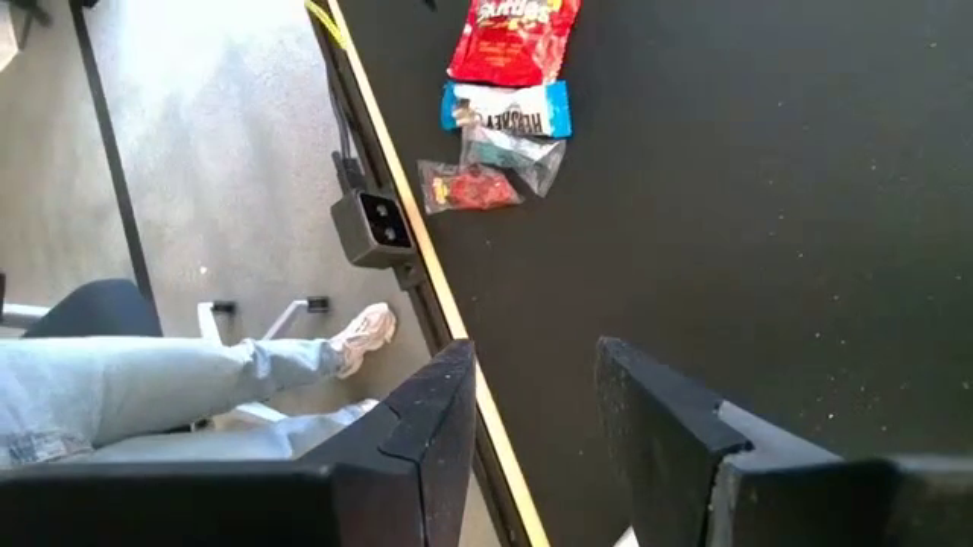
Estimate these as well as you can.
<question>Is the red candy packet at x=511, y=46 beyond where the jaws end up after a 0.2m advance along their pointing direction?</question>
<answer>yes</answer>
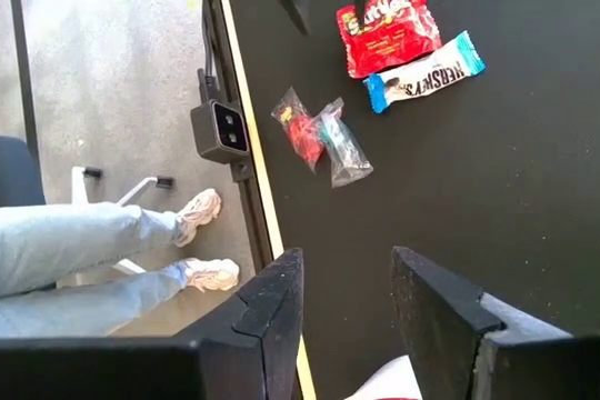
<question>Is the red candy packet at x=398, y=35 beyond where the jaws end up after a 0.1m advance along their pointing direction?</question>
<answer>yes</answer>
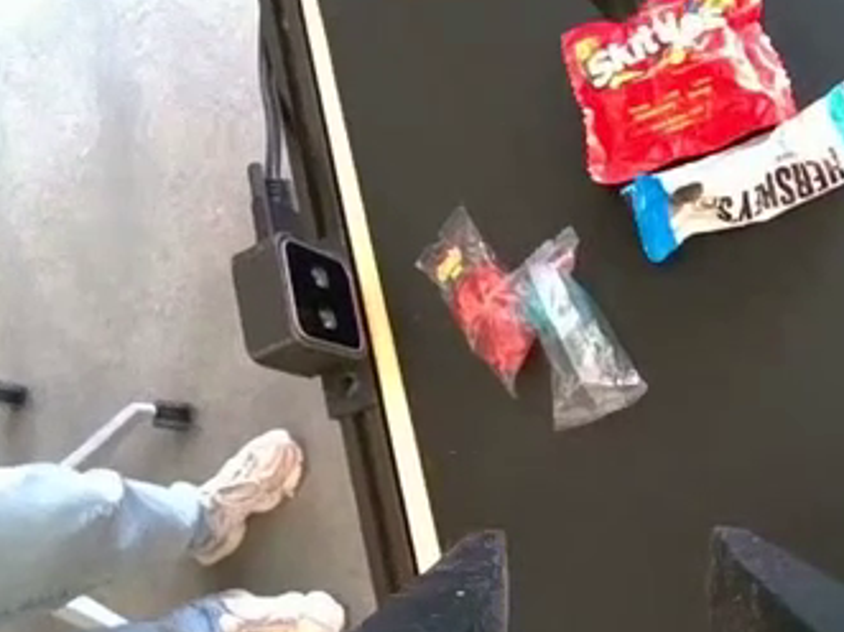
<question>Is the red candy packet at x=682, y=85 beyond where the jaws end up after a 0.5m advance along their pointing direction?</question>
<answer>no</answer>
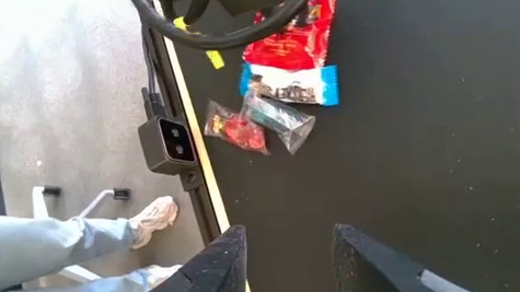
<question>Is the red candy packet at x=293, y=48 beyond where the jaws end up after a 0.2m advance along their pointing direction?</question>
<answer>yes</answer>
